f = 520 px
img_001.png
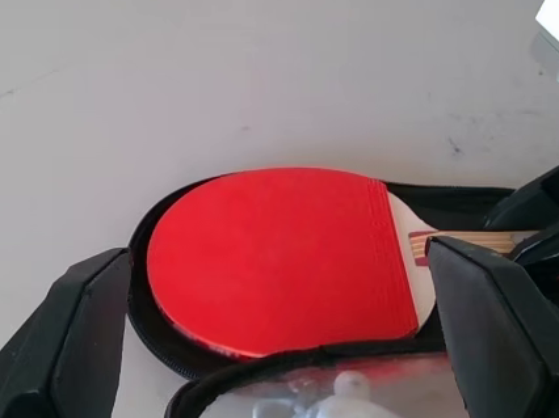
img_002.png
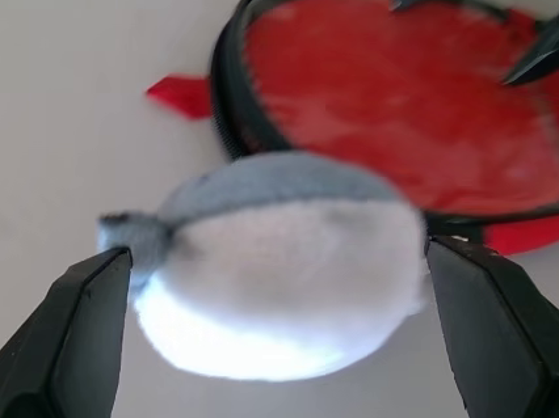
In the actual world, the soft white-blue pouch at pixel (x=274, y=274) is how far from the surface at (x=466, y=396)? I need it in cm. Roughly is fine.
5 cm
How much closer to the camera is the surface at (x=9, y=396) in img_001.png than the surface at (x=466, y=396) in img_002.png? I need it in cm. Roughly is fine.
3 cm
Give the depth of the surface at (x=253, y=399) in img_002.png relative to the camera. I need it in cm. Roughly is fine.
17 cm
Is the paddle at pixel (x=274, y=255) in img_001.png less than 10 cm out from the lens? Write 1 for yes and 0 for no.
0
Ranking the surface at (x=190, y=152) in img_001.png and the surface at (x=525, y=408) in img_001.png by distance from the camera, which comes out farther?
the surface at (x=190, y=152) in img_001.png
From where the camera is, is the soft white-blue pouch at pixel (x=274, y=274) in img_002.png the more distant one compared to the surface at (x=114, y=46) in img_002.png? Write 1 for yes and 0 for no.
0
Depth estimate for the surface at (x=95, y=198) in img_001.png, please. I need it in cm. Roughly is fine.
35 cm
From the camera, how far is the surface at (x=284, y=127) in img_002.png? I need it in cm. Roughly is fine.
23 cm
